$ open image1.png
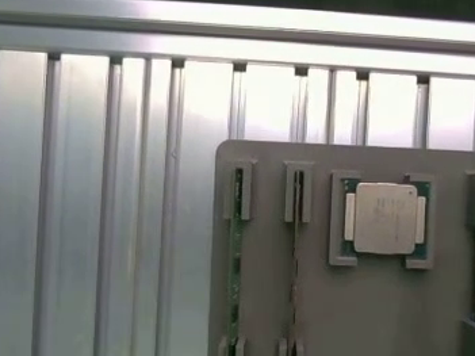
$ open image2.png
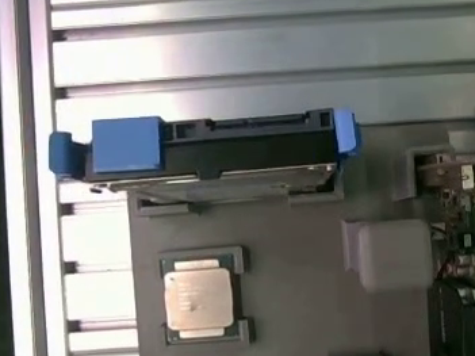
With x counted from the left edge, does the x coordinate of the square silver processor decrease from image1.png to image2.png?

yes

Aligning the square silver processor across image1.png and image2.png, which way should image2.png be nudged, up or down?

up

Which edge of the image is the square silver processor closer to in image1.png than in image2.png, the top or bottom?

top

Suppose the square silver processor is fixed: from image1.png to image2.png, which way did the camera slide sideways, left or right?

right

